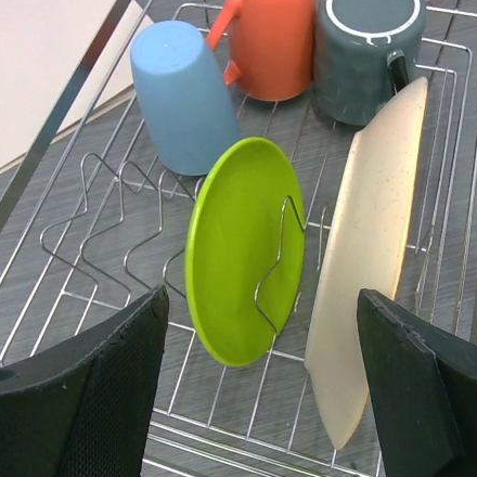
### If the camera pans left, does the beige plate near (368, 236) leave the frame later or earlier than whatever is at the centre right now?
earlier

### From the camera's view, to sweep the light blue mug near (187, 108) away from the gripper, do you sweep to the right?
no

